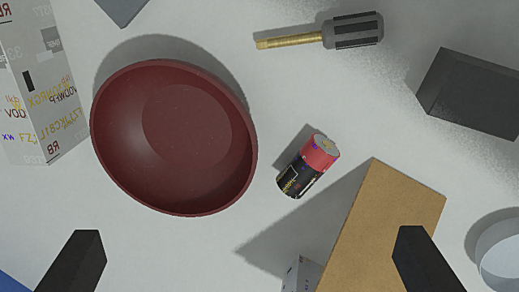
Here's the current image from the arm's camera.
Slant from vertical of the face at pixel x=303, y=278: 0°
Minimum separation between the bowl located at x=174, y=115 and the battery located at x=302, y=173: 2.6 cm
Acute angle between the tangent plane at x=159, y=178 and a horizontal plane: 40°
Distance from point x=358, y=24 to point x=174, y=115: 19.5 cm
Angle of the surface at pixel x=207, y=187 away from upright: 48°
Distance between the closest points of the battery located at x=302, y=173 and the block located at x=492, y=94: 8.2 cm
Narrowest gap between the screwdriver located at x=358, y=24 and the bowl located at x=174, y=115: 4.0 cm
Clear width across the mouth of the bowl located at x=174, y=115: 15.5 cm
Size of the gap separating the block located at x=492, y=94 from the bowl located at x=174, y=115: 14.0 cm
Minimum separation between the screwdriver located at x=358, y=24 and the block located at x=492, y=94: 4.9 cm
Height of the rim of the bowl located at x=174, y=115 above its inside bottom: 4.0 cm
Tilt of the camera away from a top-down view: 29°
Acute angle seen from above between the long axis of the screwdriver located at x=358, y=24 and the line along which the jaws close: 10°
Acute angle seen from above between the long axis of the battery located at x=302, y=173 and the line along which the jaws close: 57°
